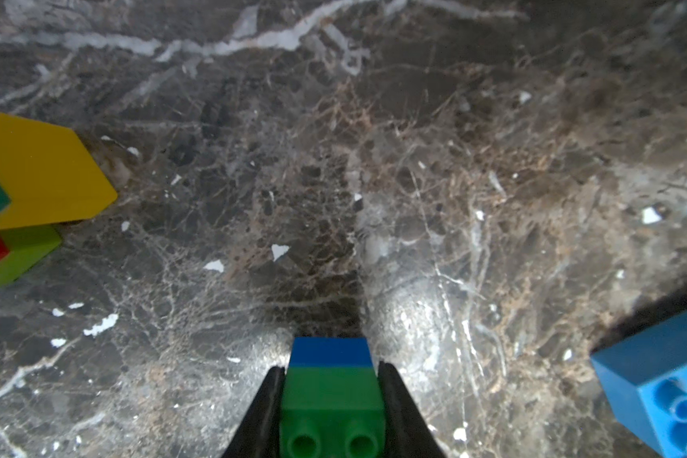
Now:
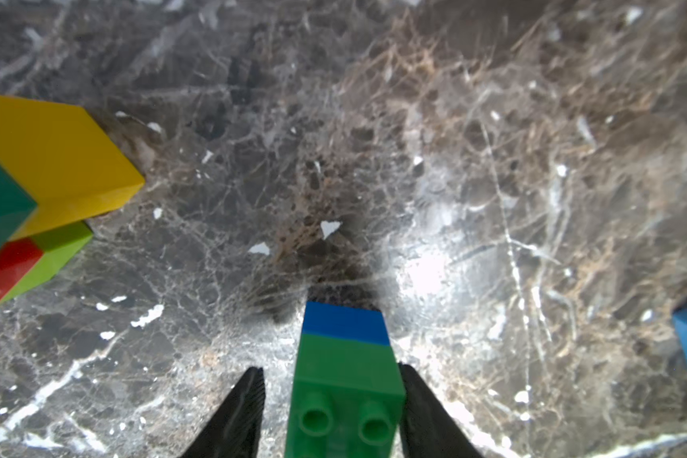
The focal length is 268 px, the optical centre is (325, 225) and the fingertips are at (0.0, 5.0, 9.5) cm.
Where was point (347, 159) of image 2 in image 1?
[297, 191]
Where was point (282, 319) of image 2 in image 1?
[230, 337]
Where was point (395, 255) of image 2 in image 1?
[337, 280]
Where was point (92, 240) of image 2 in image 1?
[60, 246]
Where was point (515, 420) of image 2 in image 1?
out of view
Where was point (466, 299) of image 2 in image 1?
[402, 327]
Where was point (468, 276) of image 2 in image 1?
[403, 305]
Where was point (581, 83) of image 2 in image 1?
[489, 144]
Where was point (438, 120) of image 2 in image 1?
[375, 165]
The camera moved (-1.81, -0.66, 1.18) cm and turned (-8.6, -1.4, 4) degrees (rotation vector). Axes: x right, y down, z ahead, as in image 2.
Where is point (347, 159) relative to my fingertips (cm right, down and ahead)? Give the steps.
Same point in image 1: (297, 191)
Lens distortion: small
Corrected for the turn = (297, 191) rotated by (8.6, 1.4, -4) degrees = (299, 151)
Shift in x = 299 − 347 = -48 px
Pixels from centre = 299 − 325 = -26 px
Depth = (focal length × move right − pixels from centre × move ahead) / shift = (268 × (-1.81) − (-26) × 1.18) / (-48) = (-485.08 − (-30.68)) / (-48) = -454.4 / (-48) = 9.5 cm
Right of the camera = (x − centre x) × depth / focal length = (347 − 325) × 9.5 / 268 = 0.8 cm
Down from the camera = (y − centre y) × depth / focal length = (159 − 225) × 9.5 / 268 = -2.3 cm
Offset = (right, down, depth) − fingertips = (0.8, -2.3, 9.5) − (0.0, 5.0, 9.5) = (0.8, -7.3, 0.0) cm
Is that point where the fingertips would close? no
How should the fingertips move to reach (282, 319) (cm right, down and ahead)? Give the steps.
Same point in image 1: (230, 337)
Lens distortion: small
Corrected for the turn = (230, 337) rotated by (8.6, 1.4, -4) degrees = (248, 297)
Shift in x = 248 − 282 = -34 px
Pixels from centre = 248 − 325 = -77 px
Depth = (focal length × move right − pixels from centre × move ahead) / shift = (268 × (-1.81) − (-77) × 1.18) / (-34) = (-485.08 − (-90.86)) / (-34) = -394.22 / (-34) = 11.6 cm
Right of the camera ≈ -1.9 cm
Down from the camera ≈ 3.8 cm
Offset = (right, down, depth) − fingertips = (-1.9, 3.8, 11.6) − (0.0, 5.0, 9.5) = (-1.9, -1.2, 2.1) cm
Is that point where the fingertips would close? no
